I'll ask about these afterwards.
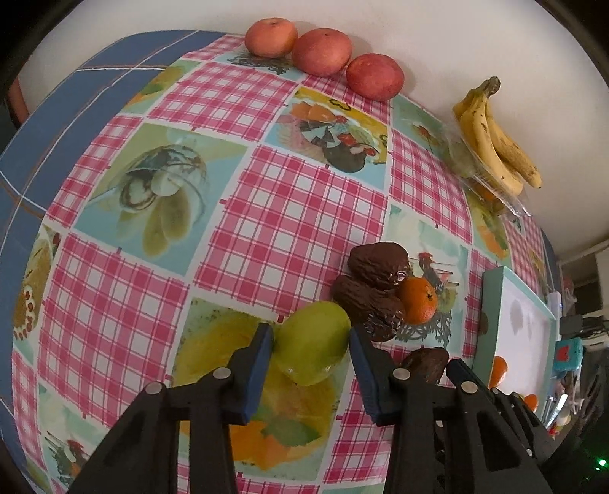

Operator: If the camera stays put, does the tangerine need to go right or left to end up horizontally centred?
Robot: left
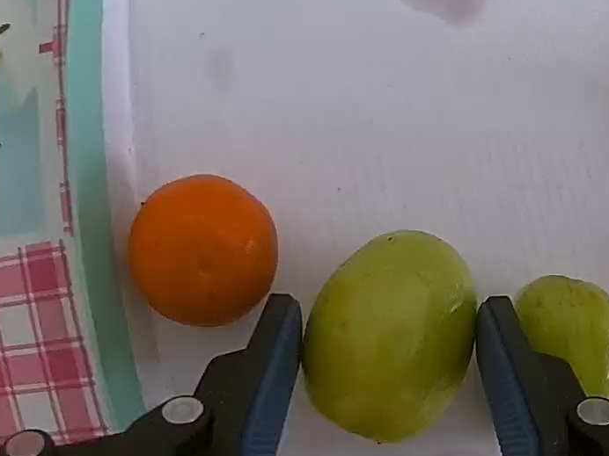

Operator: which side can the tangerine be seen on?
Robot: left
